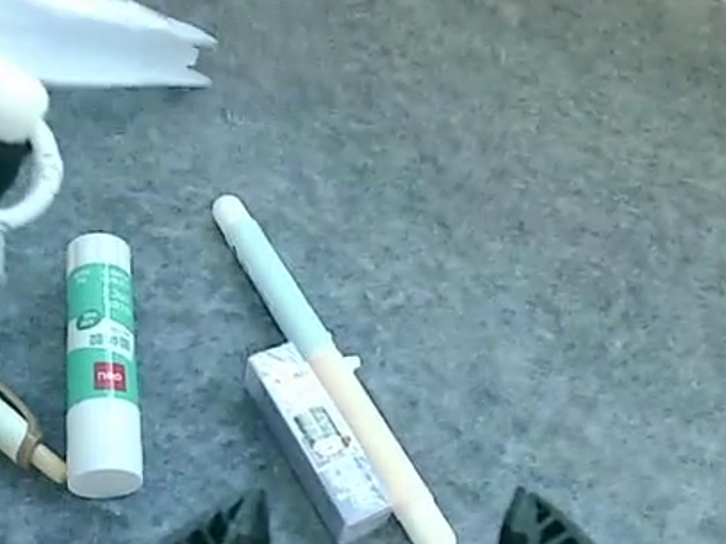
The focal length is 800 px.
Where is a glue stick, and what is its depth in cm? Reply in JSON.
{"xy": [102, 421], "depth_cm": 21.5}
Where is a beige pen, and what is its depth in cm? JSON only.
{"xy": [15, 432], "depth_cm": 21.9}
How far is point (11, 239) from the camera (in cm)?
26.3
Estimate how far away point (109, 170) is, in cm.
28.6
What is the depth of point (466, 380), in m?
0.26
